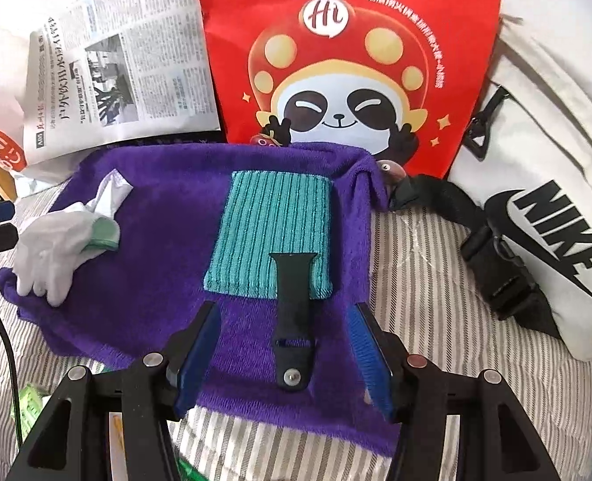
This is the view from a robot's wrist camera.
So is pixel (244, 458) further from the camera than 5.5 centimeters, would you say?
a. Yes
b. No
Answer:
a.
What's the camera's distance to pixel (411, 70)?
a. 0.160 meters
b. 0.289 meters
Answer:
a.
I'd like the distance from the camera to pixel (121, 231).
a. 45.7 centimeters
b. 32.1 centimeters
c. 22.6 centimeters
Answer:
c.
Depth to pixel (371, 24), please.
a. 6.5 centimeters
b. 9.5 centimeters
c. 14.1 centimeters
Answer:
c.
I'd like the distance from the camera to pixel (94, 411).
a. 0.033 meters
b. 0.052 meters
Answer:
b.
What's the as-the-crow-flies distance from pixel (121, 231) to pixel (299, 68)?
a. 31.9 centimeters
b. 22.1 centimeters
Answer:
b.
